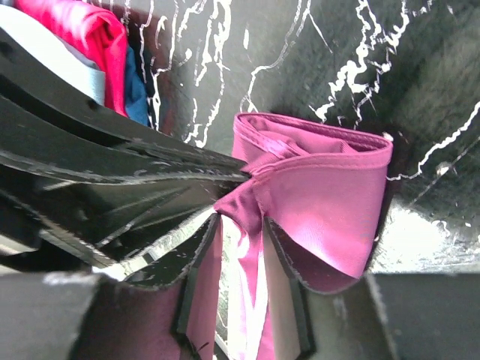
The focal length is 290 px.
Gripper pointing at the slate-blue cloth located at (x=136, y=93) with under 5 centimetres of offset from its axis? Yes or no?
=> No.
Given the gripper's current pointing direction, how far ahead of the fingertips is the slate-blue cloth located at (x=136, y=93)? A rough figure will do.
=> 16 centimetres.
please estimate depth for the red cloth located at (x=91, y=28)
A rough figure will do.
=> 24 centimetres.
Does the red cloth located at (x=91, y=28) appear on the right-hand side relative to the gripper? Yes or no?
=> No.
